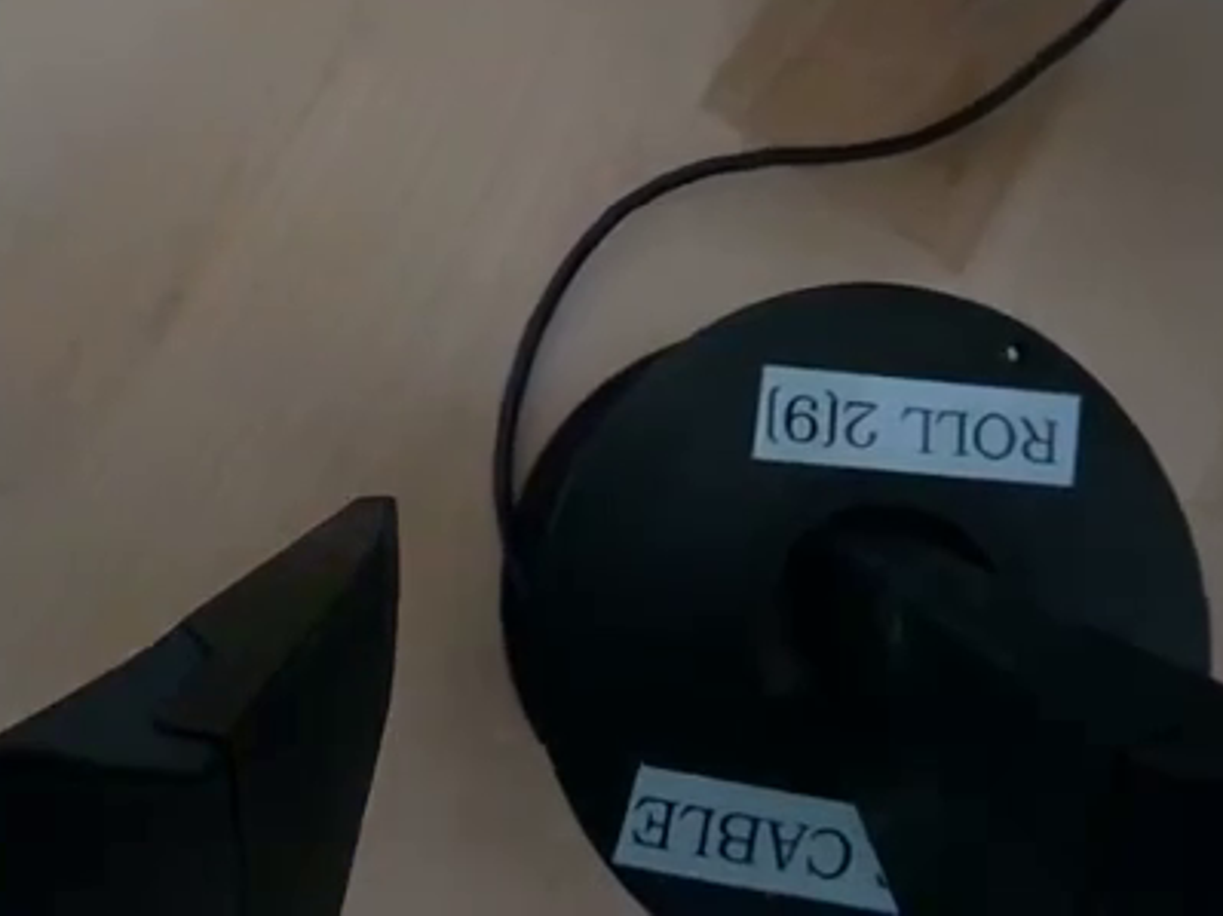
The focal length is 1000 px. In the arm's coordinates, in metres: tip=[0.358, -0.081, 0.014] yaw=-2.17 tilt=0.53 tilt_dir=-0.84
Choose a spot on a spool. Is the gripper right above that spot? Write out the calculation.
Spool: at (862, 549)
Where the gripper would land: (594, 547)
Offset right in the image ≈ 0.020 m
Offset up in the image ≈ 0.001 m
Image right, in the arm's axes = (cos(yaw), sin(yaw)) = (cos(-2.17), sin(-2.17)) = (-0.564, -0.826)
Image up, in the arm's axes = (-sin(yaw), cos(yaw)) = (0.826, -0.564)
Move = offset right × image right + offset up × image up = 0.020 × (-0.564, -0.826) + 0.001 × (0.826, -0.564) = (-0.010, -0.017) m
Target = tip + move = (0.358, -0.081) + (-0.010, -0.017) = (0.348, -0.098) m
Length of the move = √((-0.010)² + (-0.017)²) = 0.01972 m
Lined up (within 0.02 m)? 0.01972 < 0.02, so yes
